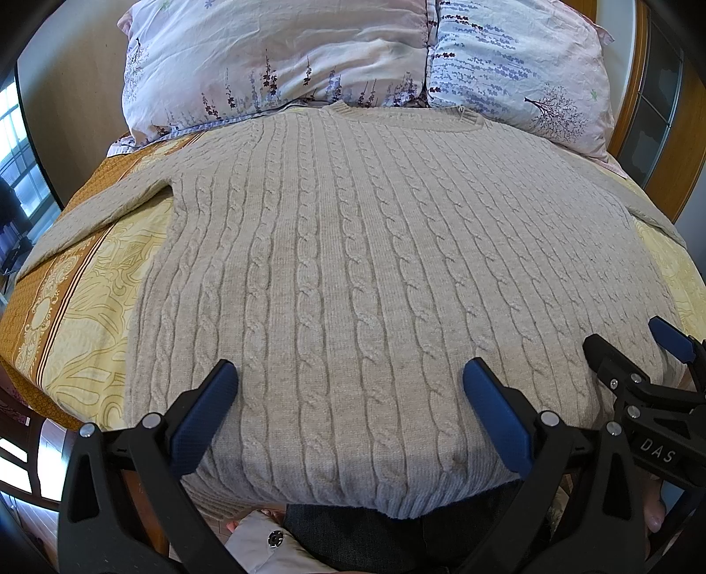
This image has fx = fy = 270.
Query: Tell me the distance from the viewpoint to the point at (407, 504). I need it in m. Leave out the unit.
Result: 0.088
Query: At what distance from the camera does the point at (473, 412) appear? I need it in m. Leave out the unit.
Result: 0.098
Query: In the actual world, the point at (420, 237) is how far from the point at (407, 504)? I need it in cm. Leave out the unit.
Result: 14.3
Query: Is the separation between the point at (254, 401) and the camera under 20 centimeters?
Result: yes
